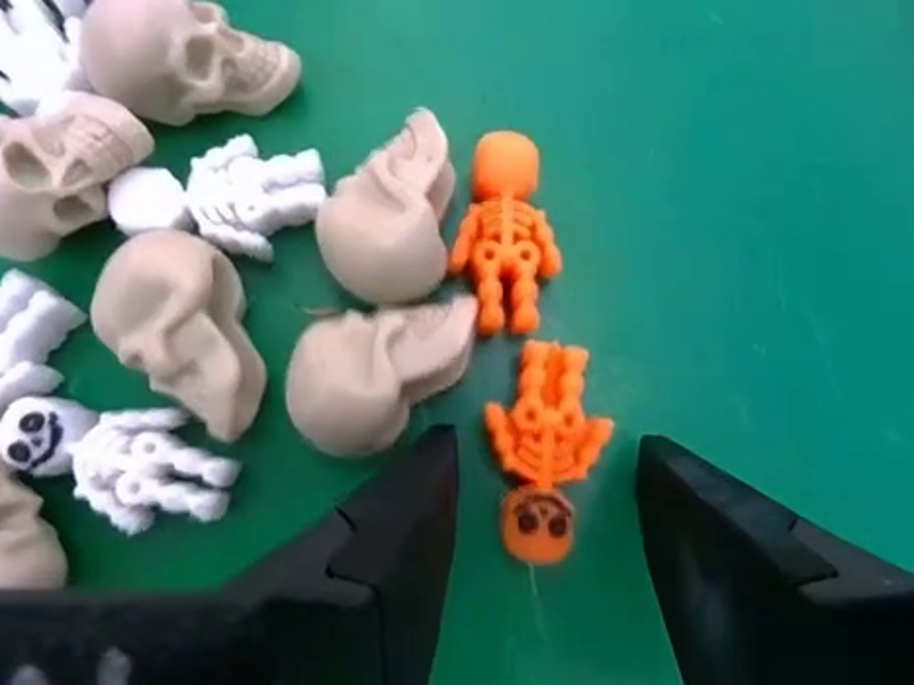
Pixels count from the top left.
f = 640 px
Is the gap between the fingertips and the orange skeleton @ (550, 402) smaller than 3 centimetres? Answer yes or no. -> Yes
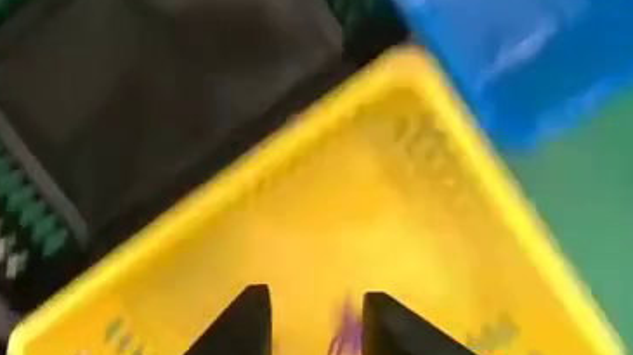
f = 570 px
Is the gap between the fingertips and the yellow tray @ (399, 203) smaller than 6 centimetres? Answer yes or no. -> No
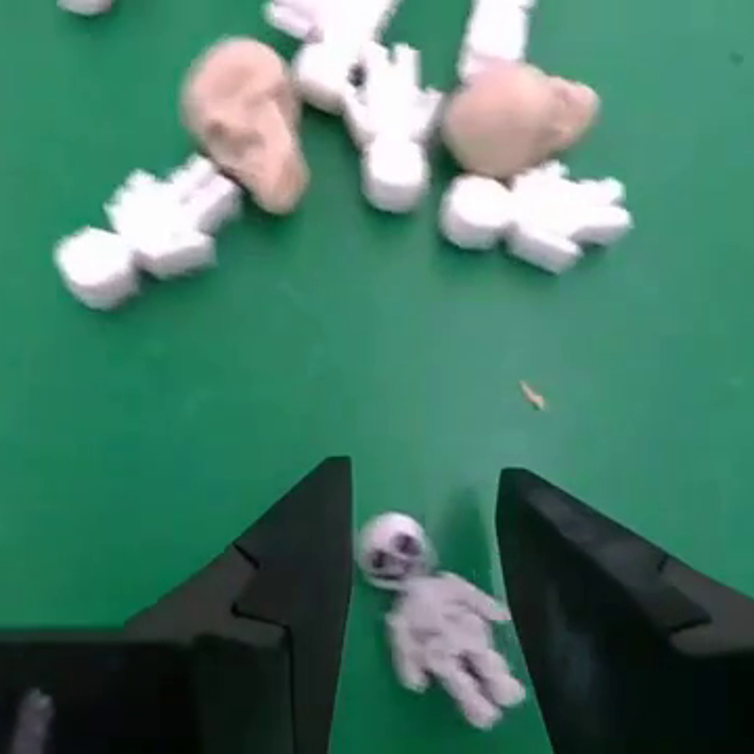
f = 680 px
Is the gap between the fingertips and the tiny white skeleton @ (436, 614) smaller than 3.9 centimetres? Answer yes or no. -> Yes
